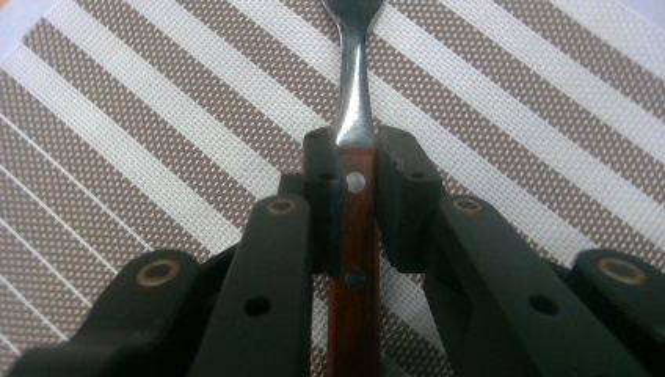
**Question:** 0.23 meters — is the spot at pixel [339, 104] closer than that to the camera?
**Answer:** yes

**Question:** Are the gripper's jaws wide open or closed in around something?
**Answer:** Closed in around something

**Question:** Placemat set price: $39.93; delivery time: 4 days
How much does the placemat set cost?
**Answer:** $39.93

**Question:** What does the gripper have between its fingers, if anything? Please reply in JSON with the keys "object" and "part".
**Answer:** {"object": "metal utensil", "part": "brown wooden handle"}

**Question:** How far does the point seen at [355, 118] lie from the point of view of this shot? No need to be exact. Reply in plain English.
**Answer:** It's roughly 0.10 meters from the lens.

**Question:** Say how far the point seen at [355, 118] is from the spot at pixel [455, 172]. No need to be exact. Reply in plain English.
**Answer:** approx 0.04 meters

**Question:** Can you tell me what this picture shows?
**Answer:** A black gripper is positioned around the brown wooden handle of a metal utensil, over a woven surface with brown and white stripes.

